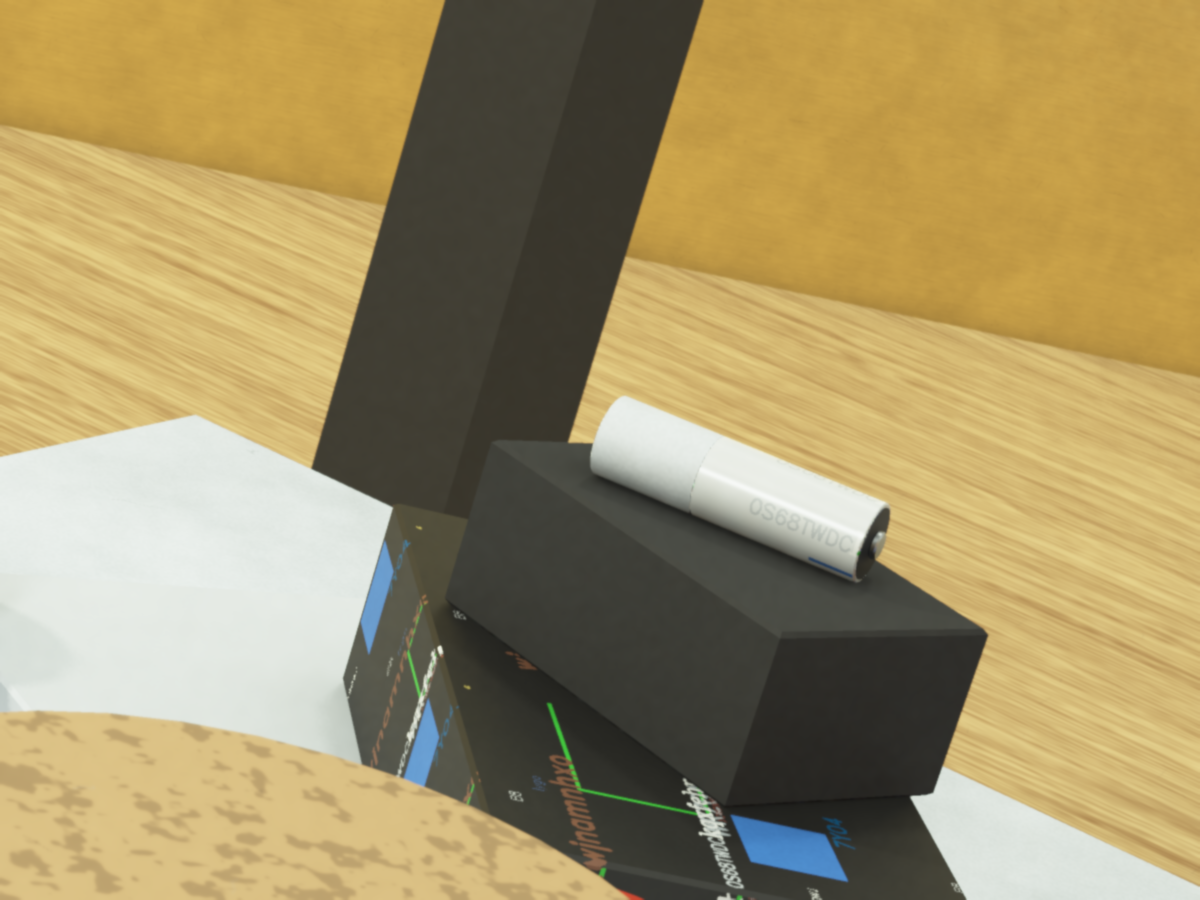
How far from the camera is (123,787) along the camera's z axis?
28.7 cm

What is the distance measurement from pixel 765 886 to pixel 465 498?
147.4 centimetres

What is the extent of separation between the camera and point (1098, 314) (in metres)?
4.075

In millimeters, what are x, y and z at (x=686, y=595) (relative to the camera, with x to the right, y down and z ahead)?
(14, 23, 579)

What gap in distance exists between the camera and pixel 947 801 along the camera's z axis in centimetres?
78.4

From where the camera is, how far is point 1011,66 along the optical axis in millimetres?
3930

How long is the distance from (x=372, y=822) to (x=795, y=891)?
0.858 ft

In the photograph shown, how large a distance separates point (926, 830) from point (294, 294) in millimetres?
2801

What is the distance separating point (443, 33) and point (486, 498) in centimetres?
136.6

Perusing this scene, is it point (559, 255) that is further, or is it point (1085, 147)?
point (1085, 147)

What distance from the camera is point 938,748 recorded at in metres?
0.600

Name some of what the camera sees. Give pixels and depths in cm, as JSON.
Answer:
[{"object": "box", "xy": [713, 637], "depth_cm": 57.4}]

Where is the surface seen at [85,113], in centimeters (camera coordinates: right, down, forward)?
(-52.4, -34.2, 365.5)

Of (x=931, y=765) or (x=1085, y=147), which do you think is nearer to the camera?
(x=931, y=765)

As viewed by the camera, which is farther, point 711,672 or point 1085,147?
point 1085,147

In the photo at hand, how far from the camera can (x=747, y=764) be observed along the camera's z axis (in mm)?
571

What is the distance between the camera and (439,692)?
59.3 cm

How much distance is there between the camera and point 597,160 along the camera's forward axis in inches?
78.52
